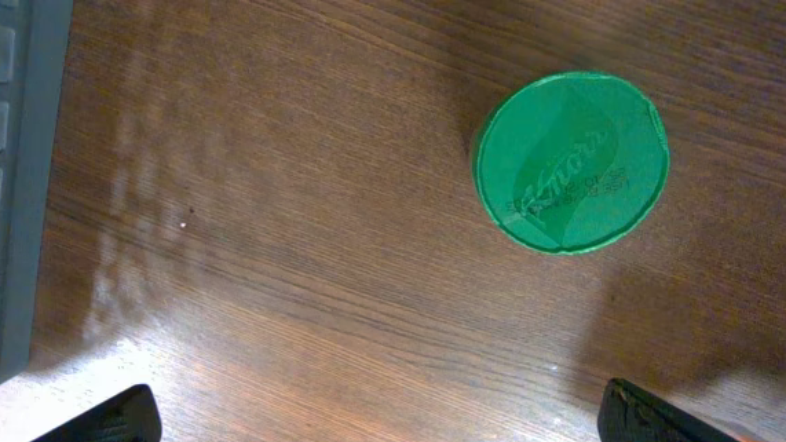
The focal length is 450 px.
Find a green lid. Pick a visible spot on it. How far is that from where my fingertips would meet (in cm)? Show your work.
Where the fingertips would meet: pixel (377, 407), depth ~ 9.5 cm
Green lid: pixel (569, 146), depth ~ 15.7 cm
Ahead = object depth - fingertip depth = 15.7 - 9.5 = 6.2 cm
Right of the fingertips ~ 6.7 cm
Down from the fingertips ~ -7.0 cm
Total distance = sqrt(ahead**2 + right**2 + down**2) = sqrt(6.2**2 + 6.7**2 + (-7.0)**2) = 11.5 cm
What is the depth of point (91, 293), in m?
0.310
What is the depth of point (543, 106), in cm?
15.4
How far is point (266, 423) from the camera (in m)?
0.314
